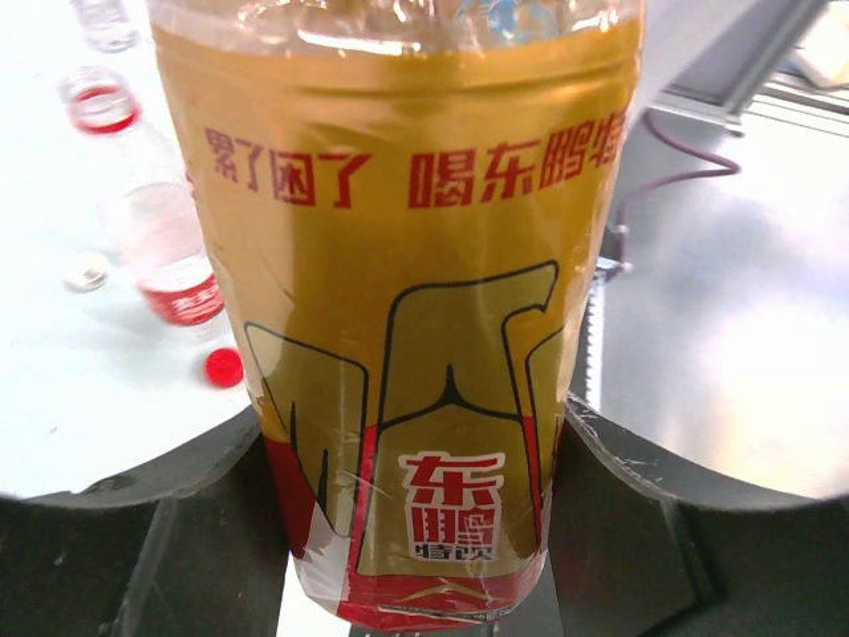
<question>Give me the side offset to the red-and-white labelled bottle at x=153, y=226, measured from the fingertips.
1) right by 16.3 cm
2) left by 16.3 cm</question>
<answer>2)</answer>
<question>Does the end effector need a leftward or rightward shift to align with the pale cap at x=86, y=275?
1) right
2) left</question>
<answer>2)</answer>
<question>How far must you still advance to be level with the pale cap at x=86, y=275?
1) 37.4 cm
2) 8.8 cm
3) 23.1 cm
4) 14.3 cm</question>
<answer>3)</answer>
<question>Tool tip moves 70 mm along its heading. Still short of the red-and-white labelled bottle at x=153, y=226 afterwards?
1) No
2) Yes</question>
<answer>2)</answer>
